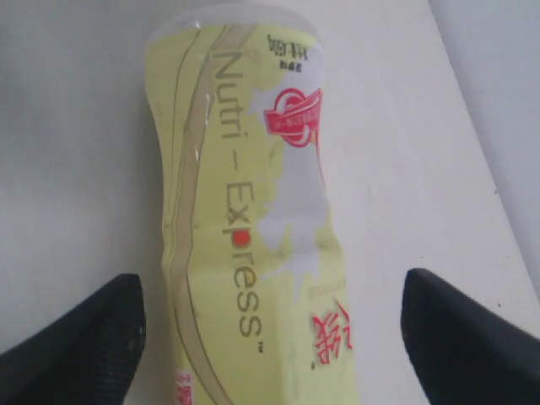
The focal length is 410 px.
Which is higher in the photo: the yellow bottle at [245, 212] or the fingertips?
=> In the photo, the yellow bottle at [245, 212] appears higher than the fingertips.
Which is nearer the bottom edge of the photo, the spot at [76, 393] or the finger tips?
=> The spot at [76, 393] is closer to the bottom edge than the finger tips.
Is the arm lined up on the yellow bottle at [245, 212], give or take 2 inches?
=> Yep
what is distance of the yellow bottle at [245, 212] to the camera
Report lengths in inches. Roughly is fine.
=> That's 5 inches.
